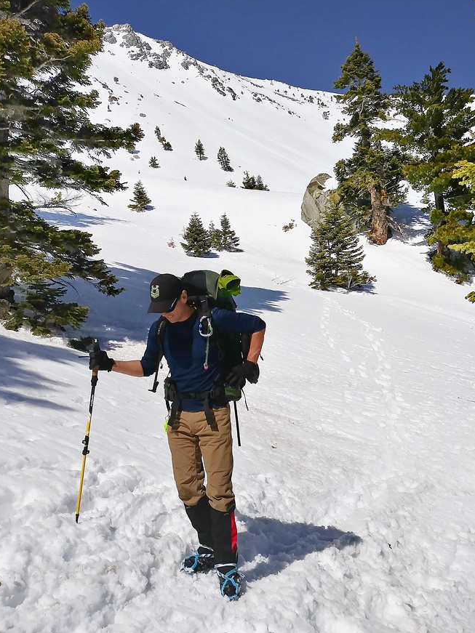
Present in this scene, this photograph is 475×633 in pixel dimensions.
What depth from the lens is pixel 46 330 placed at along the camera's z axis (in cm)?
928

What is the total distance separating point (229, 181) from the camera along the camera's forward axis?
67922mm

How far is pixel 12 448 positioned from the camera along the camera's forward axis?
4.17m

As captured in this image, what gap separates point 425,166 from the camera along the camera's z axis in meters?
22.0

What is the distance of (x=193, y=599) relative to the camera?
327 centimetres

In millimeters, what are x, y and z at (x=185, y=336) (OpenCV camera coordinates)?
(-406, 158, 3221)

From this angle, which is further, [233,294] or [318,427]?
[318,427]

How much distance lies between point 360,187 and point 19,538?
30754 millimetres

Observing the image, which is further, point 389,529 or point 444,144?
point 444,144

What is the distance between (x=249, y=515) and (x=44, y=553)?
2208mm

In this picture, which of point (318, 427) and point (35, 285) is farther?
point (35, 285)

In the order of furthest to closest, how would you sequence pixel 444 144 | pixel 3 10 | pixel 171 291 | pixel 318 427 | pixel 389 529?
pixel 444 144 > pixel 3 10 > pixel 318 427 > pixel 389 529 > pixel 171 291

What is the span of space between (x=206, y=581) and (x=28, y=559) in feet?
4.63

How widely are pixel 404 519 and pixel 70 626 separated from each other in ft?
12.4

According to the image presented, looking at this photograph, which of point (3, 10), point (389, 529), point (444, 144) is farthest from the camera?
point (444, 144)

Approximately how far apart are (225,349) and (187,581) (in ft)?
6.43

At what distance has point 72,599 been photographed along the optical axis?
2.90 m

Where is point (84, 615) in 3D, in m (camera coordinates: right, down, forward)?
(-1.05, 2.05, 2.84)

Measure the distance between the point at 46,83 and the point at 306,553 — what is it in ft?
35.8

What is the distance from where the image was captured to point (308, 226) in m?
37.2

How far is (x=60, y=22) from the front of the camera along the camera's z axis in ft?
31.8

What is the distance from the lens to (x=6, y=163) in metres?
8.69

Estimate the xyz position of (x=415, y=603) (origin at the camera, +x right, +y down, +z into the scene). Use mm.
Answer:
(1542, 2486, 3623)
